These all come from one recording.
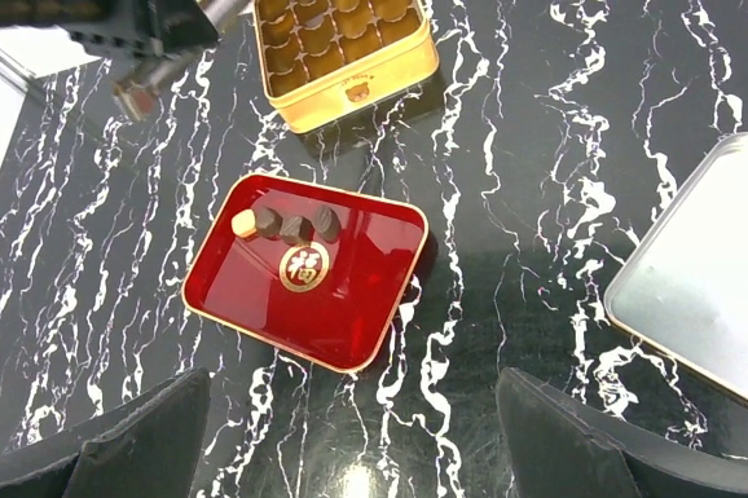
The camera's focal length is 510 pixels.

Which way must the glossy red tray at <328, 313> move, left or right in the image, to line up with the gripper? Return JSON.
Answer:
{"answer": "right"}
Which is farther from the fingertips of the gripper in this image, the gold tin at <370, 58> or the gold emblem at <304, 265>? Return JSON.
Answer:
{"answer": "gold tin"}
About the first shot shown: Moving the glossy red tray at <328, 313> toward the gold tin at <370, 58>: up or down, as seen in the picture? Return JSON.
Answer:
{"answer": "up"}
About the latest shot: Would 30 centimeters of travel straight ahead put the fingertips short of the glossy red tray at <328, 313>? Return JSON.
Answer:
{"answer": false}
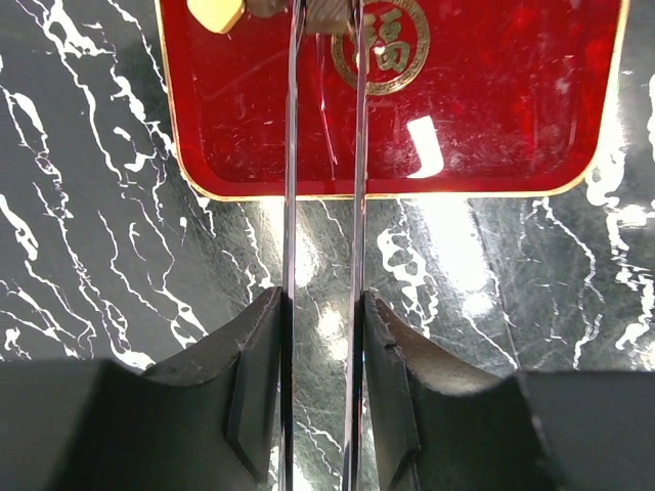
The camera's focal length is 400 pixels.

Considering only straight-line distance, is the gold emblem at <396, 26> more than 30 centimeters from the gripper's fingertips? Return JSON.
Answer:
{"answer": false}
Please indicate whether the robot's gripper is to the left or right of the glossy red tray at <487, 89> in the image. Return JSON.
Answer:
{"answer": "left"}
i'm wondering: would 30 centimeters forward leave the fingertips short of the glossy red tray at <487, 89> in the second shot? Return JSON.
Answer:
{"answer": false}
